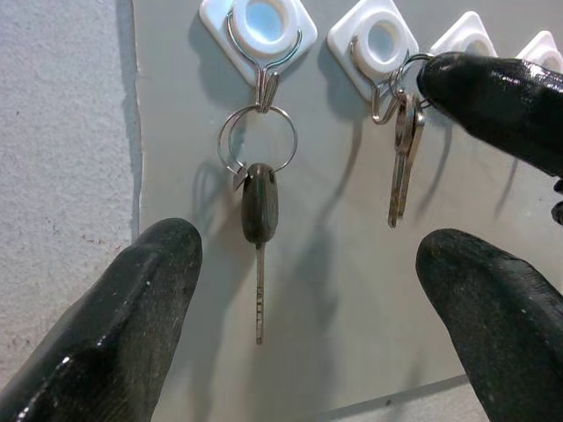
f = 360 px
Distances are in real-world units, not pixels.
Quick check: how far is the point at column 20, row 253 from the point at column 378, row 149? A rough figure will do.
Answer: A straight line from the point at column 20, row 253 to the point at column 378, row 149 would be 16 cm long.
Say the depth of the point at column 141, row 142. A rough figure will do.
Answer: The depth at the point at column 141, row 142 is 15 cm.
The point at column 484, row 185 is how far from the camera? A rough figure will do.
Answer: In this image, the depth of the point at column 484, row 185 is roughly 22 cm.
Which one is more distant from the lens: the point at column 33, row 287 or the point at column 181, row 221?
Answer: Given the point at column 33, row 287 and the point at column 181, row 221, the farther one from the lens is the point at column 33, row 287.
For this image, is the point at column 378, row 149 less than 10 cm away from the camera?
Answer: no
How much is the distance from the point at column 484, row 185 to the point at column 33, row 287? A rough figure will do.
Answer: Taking depth into account, the point at column 484, row 185 and the point at column 33, row 287 are 24 cm apart.
